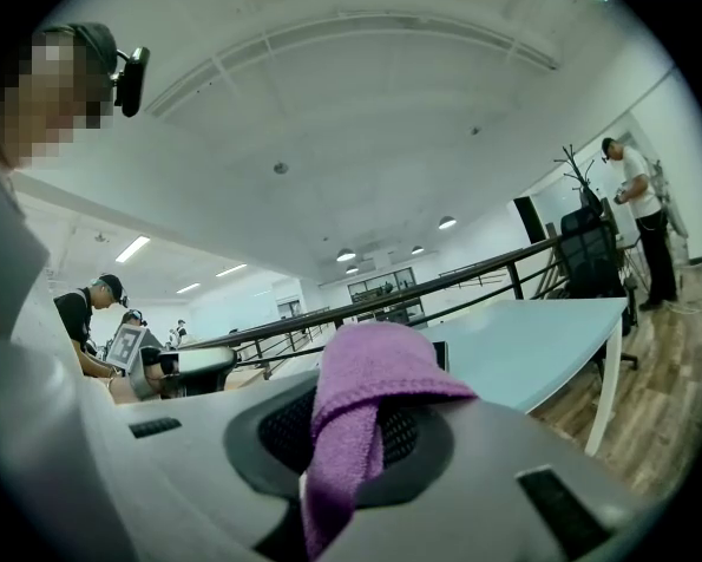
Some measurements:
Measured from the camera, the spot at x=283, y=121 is 6.1 feet away.
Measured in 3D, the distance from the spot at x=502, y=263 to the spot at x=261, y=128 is 10.3 feet.
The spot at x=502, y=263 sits 3.6 feet from the camera.
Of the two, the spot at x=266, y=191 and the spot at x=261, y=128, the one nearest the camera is the spot at x=261, y=128.
